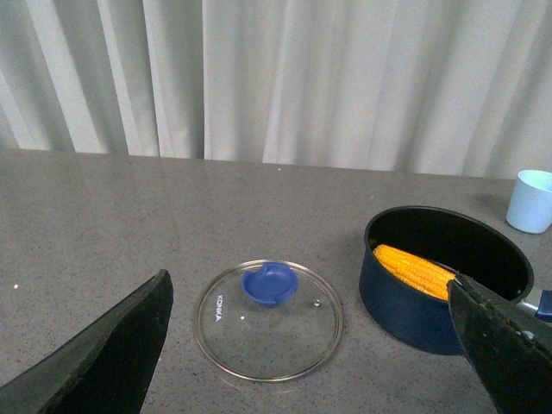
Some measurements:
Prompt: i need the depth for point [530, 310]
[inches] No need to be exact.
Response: 13

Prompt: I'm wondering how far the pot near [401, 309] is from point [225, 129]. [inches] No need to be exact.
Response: 20

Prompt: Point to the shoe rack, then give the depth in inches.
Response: shoe rack not visible

